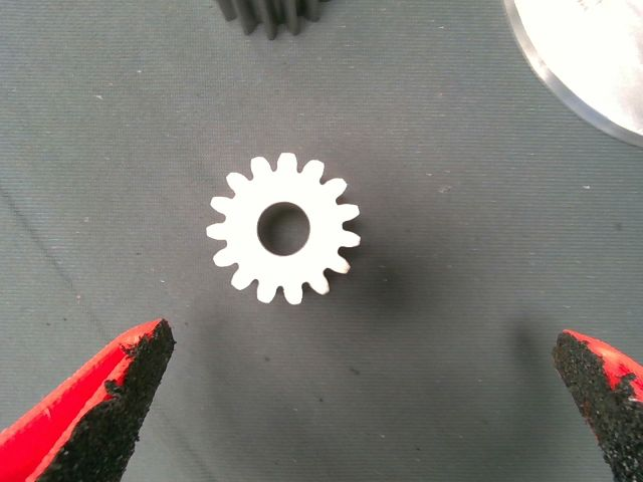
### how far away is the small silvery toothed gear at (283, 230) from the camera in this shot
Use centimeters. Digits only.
13.0

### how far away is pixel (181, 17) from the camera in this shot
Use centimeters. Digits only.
13.2

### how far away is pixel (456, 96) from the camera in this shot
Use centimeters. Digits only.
13.3

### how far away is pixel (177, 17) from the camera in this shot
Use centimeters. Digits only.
13.2

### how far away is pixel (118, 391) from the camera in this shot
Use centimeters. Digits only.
7.3

